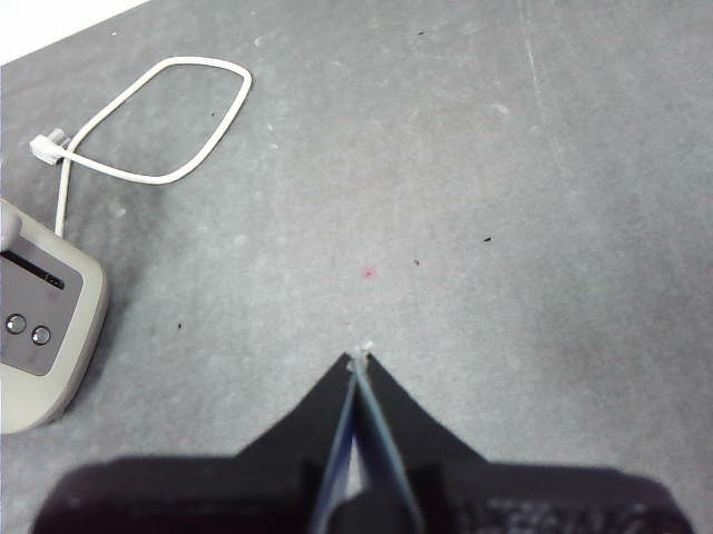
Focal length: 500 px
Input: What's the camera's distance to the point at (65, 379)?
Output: around 37.0 centimeters
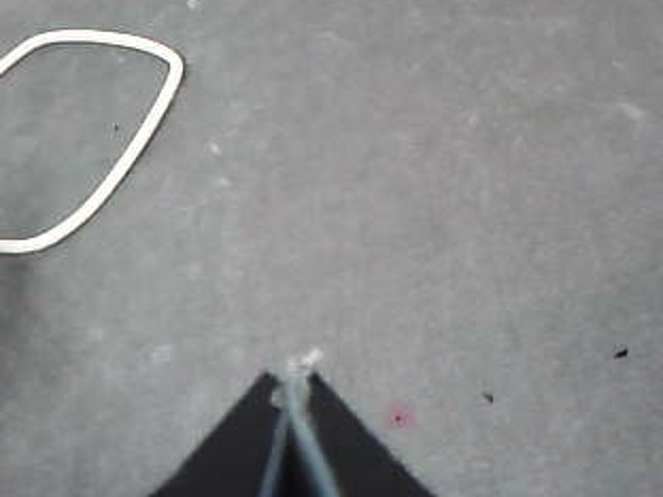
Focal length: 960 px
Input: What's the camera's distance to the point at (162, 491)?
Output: around 9.5 centimeters
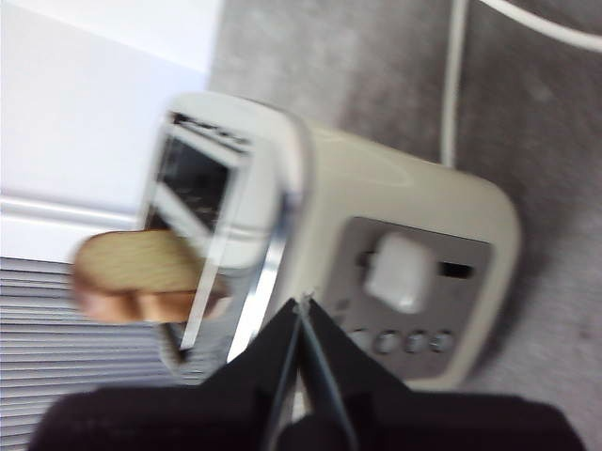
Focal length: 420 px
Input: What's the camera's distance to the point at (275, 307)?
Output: around 17.2 centimeters
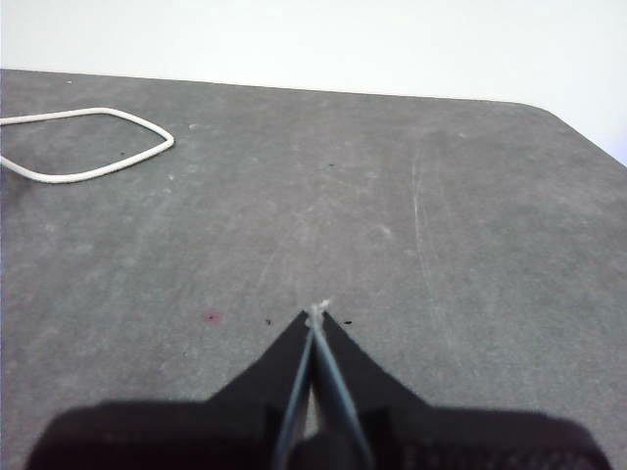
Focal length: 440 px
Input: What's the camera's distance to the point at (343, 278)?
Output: around 32.8 centimeters
